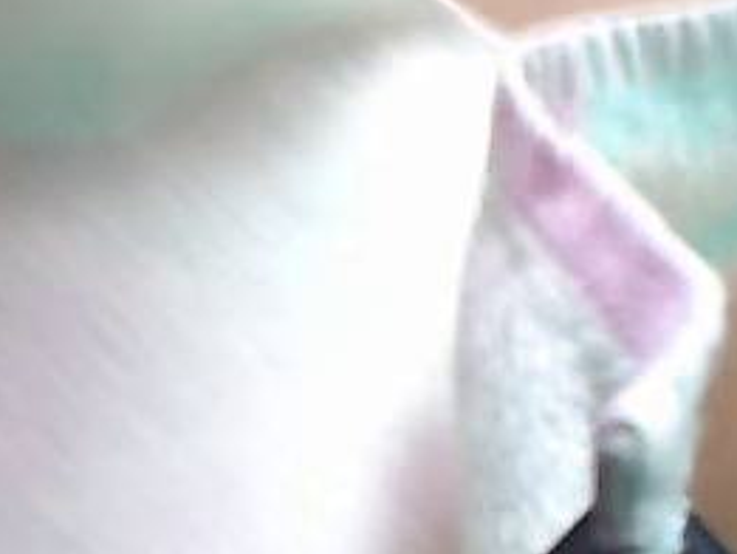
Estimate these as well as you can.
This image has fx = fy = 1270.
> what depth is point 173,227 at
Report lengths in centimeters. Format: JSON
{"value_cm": 24.2}
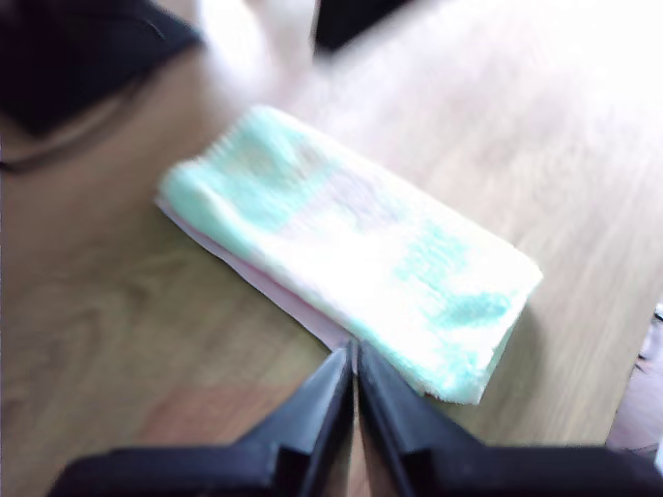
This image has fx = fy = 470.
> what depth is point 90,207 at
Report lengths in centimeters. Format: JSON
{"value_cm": 33.6}
